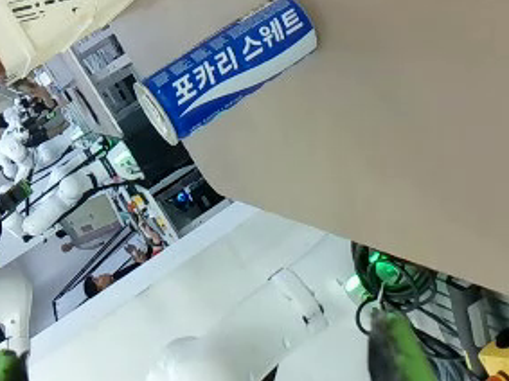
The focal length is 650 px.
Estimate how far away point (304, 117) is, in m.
0.594
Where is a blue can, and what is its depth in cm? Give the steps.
Position in the image: (261, 45)
Endpoints: (149, 118), (306, 16)
Size in the image = √((306 − 149)² + (118 − 16)²) = 187 px
Physical size ≈ 13.7 cm
Distance from the camera = focal length × physical size ÷ size in the image = 650 × 13.7 ÷ 187 = 47.6 cm
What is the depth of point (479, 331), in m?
0.764
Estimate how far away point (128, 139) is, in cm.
318.2
